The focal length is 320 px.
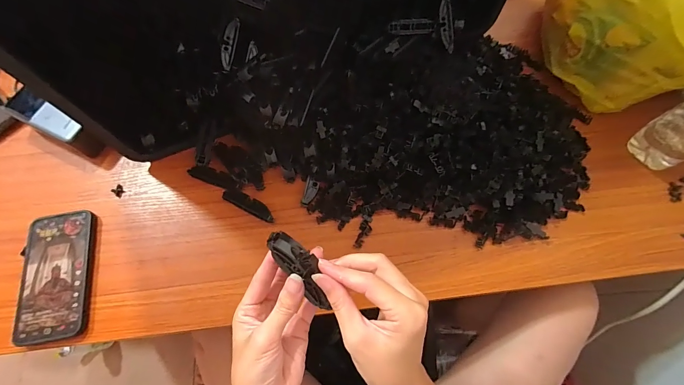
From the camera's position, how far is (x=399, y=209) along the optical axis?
1.454ft

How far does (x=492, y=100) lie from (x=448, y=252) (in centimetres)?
21.5

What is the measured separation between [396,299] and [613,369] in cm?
76.0

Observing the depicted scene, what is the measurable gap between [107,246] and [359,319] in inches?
15.26

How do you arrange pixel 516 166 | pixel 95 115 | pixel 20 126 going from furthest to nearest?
pixel 20 126
pixel 95 115
pixel 516 166

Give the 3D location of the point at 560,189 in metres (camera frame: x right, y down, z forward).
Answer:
(0.296, -0.004, 0.435)

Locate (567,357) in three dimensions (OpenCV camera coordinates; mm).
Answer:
(306, 224, 438)

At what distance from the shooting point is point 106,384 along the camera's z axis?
927 mm

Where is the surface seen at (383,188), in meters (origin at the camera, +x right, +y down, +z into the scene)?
(0.055, -0.005, 0.431)

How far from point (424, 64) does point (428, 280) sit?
0.312m

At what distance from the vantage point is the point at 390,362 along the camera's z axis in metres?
0.227

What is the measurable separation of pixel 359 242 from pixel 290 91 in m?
0.232

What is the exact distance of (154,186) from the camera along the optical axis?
0.471 m

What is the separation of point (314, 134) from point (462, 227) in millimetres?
240

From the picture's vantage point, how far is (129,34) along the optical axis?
0.491 metres

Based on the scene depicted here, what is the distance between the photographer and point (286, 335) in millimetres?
273

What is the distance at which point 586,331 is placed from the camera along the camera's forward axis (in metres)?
0.442

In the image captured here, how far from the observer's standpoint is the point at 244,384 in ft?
0.774

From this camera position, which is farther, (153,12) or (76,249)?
(153,12)

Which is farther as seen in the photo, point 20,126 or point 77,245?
point 20,126

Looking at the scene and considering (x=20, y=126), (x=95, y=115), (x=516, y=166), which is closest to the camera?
(x=516, y=166)

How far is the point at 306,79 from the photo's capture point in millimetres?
470
